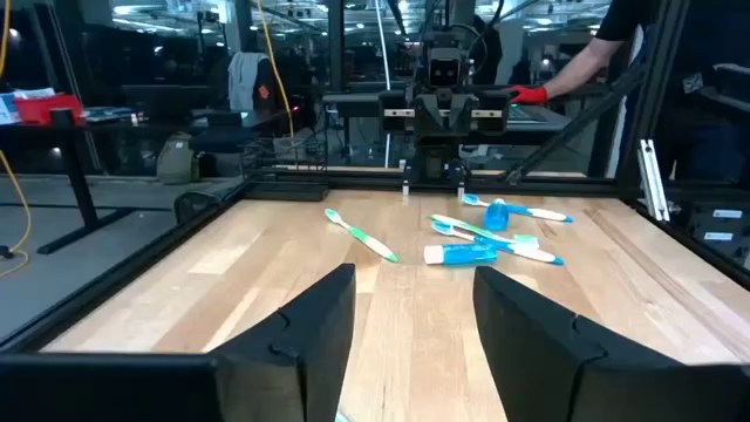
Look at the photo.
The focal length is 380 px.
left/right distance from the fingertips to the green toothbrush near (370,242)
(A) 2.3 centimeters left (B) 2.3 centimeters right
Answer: (A) 2.3 centimeters left
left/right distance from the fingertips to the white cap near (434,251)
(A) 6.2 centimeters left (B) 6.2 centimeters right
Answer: (B) 6.2 centimeters right
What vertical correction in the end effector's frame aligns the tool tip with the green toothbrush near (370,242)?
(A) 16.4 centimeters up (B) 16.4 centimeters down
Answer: (B) 16.4 centimeters down
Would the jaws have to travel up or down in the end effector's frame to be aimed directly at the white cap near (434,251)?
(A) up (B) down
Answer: (B) down
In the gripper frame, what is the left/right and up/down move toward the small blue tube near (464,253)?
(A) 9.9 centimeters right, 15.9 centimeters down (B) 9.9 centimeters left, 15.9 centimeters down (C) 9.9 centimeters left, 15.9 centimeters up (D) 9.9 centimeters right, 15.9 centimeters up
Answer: (A) 9.9 centimeters right, 15.9 centimeters down
